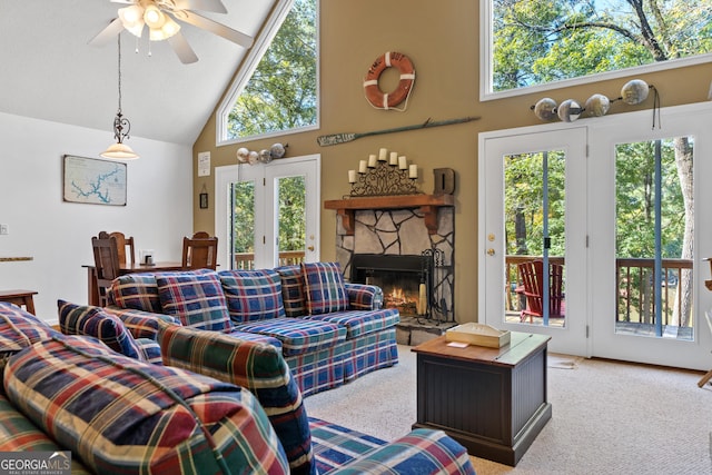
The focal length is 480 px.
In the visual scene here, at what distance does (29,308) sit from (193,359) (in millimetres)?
3773

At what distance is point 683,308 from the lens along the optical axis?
3.75 meters

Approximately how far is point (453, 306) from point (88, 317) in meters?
3.80

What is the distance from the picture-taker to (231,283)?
10.8 feet

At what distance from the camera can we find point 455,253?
4.73 metres

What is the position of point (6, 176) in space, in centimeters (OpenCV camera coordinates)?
(-382, -67, 518)

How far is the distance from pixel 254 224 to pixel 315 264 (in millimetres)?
2821

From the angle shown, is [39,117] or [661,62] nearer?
[661,62]

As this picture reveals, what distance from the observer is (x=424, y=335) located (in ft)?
14.5

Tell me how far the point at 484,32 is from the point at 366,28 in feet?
4.60

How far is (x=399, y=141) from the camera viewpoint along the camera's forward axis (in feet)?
16.7

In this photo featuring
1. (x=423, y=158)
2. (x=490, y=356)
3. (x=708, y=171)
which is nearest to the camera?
(x=490, y=356)

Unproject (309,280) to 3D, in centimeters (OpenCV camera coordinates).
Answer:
(-36, 34, 371)

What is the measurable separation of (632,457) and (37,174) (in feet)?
20.2

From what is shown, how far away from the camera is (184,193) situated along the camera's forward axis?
705 centimetres

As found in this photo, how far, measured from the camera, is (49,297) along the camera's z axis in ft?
18.2

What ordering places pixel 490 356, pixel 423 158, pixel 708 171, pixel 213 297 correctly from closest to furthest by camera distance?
pixel 490 356, pixel 213 297, pixel 708 171, pixel 423 158

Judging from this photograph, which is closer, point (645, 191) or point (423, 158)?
point (645, 191)

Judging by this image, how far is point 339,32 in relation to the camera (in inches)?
219

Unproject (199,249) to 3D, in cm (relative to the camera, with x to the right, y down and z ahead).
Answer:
(-152, 12, 462)

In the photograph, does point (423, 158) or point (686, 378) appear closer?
point (686, 378)

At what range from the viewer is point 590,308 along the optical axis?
13.4ft

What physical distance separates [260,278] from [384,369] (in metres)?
1.19
